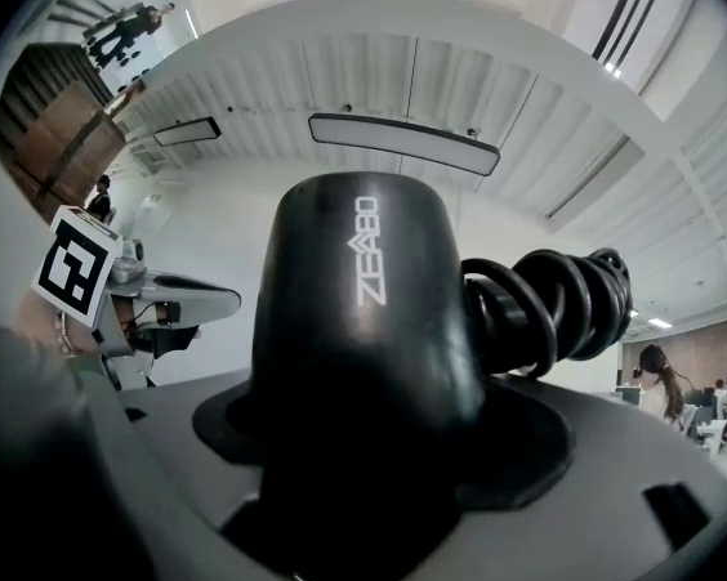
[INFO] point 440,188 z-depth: 1.52m
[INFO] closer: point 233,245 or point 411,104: Point 411,104
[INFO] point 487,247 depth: 1.34m
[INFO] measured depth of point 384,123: 0.87m
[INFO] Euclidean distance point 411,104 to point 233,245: 1.74m
